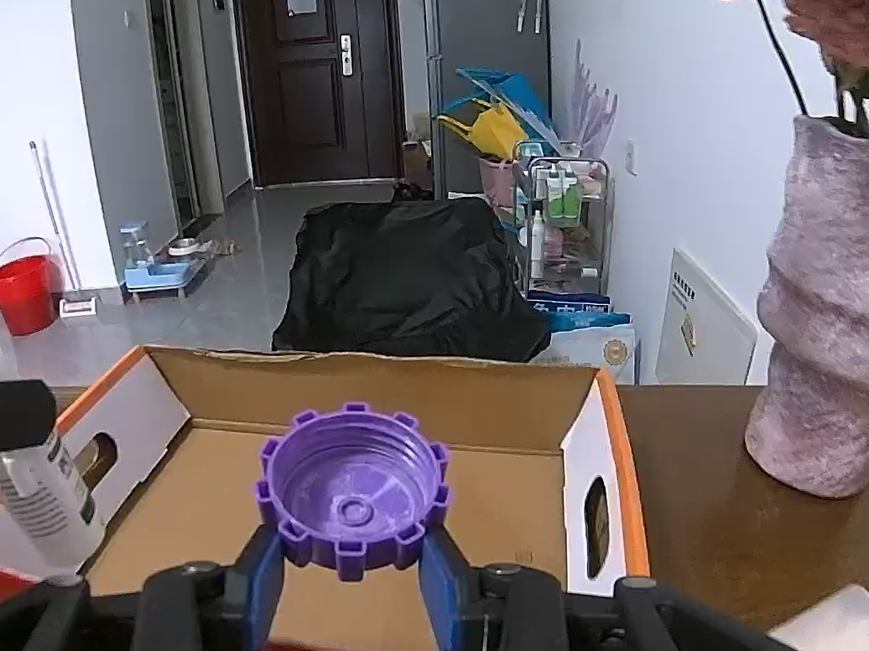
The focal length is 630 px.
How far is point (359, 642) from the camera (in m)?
0.30
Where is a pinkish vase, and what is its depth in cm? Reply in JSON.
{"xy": [864, 244], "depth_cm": 25.8}
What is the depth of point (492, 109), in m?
2.32
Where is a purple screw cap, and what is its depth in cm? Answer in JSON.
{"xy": [351, 490], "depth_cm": 16.7}
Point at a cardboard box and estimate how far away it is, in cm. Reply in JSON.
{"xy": [538, 445], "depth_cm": 42.0}
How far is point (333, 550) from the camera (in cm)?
14.2
